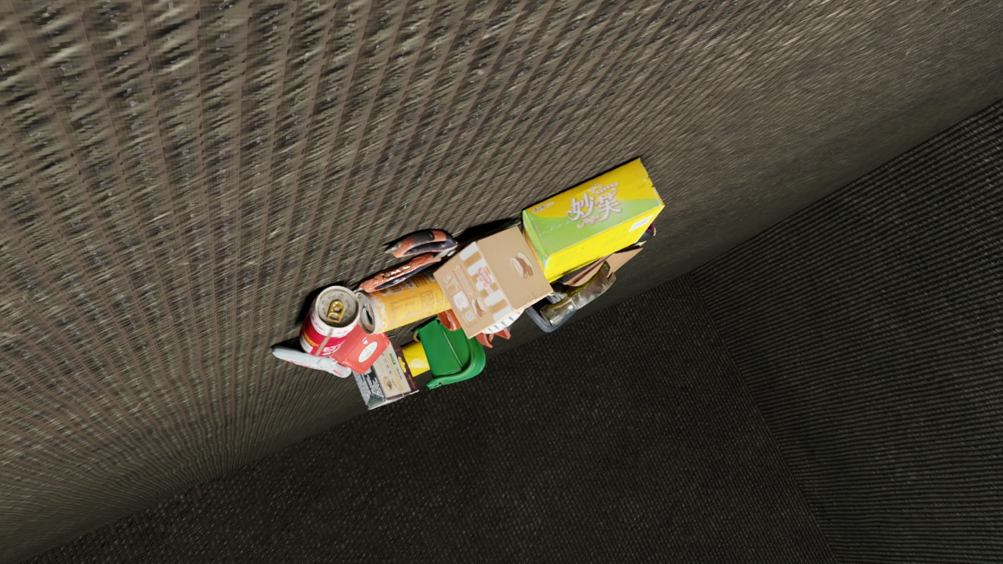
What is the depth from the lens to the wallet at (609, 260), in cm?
117.9
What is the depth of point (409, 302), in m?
0.873
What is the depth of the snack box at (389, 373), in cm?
126.1
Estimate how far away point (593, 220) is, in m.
0.904
